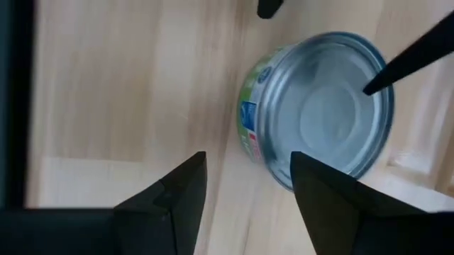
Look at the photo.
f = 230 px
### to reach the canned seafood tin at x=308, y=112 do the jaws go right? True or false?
True

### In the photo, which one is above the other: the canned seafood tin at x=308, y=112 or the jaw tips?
The canned seafood tin at x=308, y=112

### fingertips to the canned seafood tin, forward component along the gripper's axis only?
Approx. 1.5 cm

